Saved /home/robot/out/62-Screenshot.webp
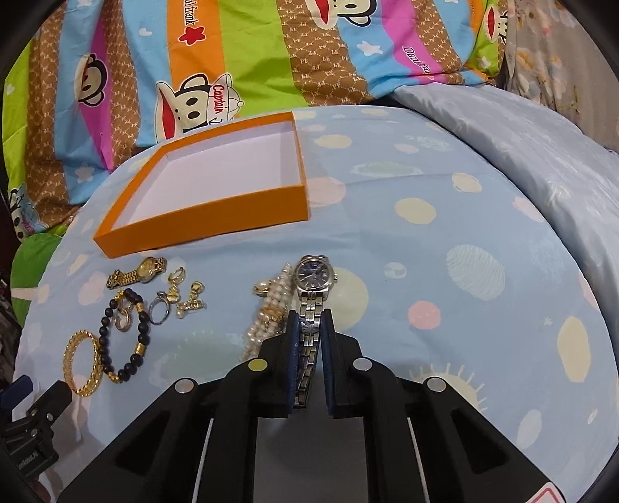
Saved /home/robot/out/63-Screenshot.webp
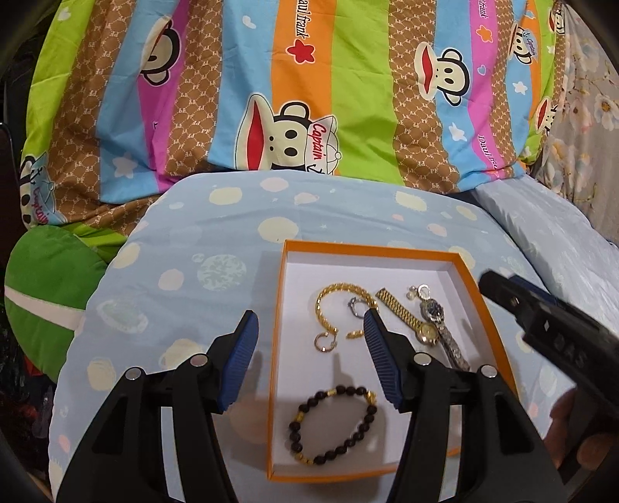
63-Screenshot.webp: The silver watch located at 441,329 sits 19.9 centimetres from the camera.
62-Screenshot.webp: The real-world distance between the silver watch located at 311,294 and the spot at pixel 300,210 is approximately 6.7 centimetres.
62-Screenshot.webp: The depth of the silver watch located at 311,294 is 13.5 centimetres.
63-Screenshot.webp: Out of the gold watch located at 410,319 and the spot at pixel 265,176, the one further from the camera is the spot at pixel 265,176.
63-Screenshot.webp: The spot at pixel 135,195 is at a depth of 40.3 centimetres.
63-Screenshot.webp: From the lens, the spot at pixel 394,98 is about 44.1 centimetres away.
